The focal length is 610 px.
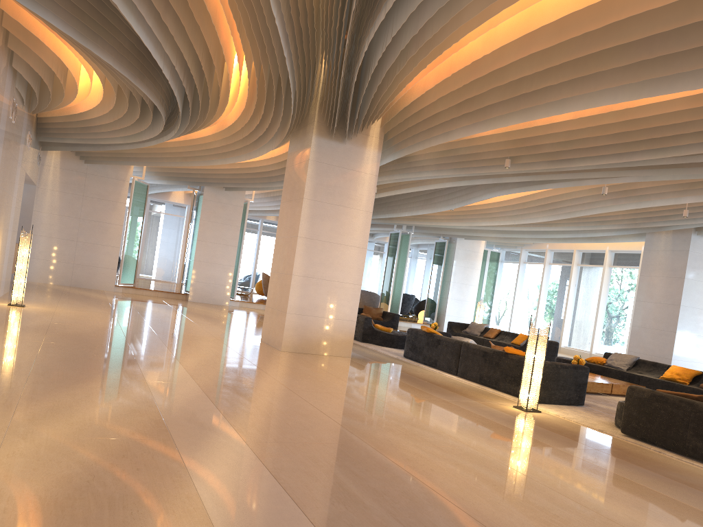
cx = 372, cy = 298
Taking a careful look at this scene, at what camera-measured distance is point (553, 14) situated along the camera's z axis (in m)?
5.62

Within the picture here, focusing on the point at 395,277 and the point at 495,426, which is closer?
the point at 495,426

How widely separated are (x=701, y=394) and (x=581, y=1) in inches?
309

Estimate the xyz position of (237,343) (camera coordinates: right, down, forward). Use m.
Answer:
(-2.22, 0.74, 10.04)

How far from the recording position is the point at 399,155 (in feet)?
34.2

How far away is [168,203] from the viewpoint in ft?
82.9

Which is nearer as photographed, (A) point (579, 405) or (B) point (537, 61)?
(B) point (537, 61)

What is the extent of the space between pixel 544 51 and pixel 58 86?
9.88 metres

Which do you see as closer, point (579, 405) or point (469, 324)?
point (579, 405)

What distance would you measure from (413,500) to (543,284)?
1892 cm

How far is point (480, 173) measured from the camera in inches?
427

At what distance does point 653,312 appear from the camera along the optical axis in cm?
1444

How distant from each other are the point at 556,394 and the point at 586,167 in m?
3.52

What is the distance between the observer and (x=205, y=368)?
7227 mm

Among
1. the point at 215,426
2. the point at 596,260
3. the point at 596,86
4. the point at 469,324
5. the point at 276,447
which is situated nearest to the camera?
the point at 276,447

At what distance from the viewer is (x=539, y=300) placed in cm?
2164

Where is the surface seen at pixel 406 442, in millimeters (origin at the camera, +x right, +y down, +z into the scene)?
(279, 1203, 5071)

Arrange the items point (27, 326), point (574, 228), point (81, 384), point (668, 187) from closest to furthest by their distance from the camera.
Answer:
1. point (81, 384)
2. point (27, 326)
3. point (668, 187)
4. point (574, 228)

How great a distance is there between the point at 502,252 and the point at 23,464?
72.6 ft

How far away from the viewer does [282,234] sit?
1058 centimetres

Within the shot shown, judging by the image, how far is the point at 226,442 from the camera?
14.2ft

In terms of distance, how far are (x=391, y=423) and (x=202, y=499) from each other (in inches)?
107

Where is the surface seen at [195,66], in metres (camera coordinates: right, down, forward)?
(-2.37, -3.11, 8.16)
